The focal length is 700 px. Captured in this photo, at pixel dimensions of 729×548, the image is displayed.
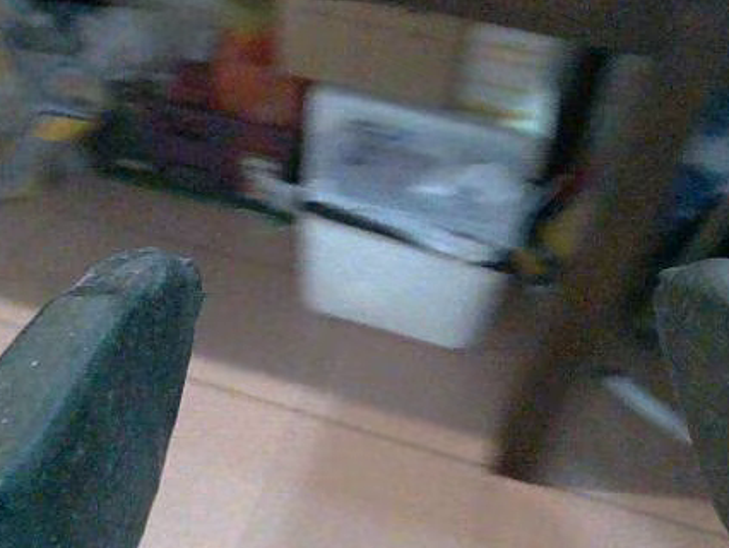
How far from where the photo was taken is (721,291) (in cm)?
8.6

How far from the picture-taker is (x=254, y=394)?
1.017 meters

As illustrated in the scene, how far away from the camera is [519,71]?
107.7cm

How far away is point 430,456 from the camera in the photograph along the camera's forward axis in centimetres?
97.5

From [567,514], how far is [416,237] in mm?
421

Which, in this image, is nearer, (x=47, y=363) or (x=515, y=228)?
(x=47, y=363)

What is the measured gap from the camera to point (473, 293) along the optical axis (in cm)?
100.6

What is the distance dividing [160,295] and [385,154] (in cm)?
96.9

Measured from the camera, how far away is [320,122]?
115.8cm

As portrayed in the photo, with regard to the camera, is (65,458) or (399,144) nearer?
(65,458)

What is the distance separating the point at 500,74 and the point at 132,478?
108.8 cm

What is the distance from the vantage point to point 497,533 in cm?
90.4

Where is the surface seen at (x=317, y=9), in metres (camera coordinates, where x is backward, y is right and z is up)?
(-1.053, -0.073, 0.409)

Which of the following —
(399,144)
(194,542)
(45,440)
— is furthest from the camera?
(399,144)

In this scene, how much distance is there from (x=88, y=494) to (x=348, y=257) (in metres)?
0.965

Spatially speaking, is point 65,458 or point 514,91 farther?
point 514,91

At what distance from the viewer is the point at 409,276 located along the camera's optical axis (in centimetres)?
102.0

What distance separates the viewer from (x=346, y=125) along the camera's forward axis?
3.575 feet

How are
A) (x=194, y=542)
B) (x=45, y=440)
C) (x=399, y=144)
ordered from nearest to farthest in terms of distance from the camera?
1. (x=45, y=440)
2. (x=194, y=542)
3. (x=399, y=144)

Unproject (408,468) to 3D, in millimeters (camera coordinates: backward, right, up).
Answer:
(-959, 60, -265)

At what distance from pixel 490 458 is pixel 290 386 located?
30.6 centimetres

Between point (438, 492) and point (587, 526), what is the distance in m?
0.200

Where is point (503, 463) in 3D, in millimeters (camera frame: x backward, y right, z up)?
(-950, 190, -257)
